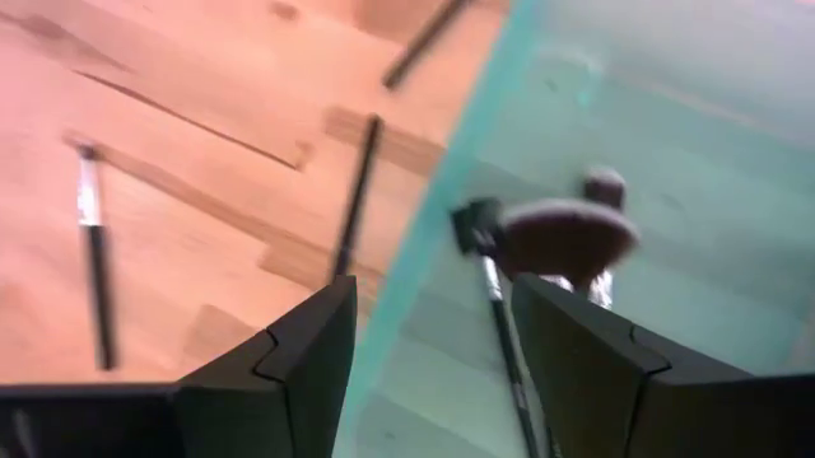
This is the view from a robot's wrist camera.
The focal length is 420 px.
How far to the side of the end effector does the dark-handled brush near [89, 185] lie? 202 mm left
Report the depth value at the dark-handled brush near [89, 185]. Approx. 249 mm
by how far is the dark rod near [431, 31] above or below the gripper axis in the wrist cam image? 77 mm up
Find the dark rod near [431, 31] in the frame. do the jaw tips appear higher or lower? Lower
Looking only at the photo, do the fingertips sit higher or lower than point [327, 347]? Higher
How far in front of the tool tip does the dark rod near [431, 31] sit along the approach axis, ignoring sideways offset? Approx. 156 mm
